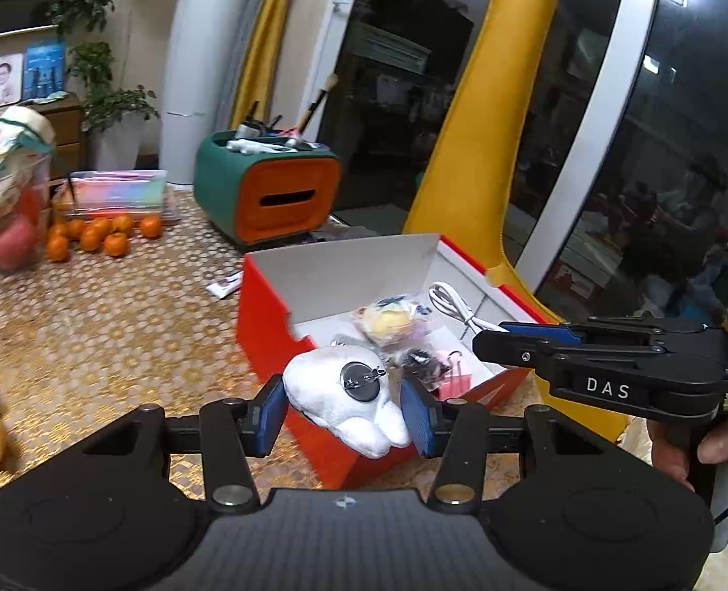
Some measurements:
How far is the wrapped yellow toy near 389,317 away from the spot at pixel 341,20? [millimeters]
1430 millimeters.
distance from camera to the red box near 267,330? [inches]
12.9 inches.
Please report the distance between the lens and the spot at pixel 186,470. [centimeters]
26.4 centimeters.
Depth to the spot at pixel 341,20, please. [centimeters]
126.4 centimeters.
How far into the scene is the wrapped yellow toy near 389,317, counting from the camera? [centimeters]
43.6 centimeters.
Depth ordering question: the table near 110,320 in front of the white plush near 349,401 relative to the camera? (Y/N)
N.
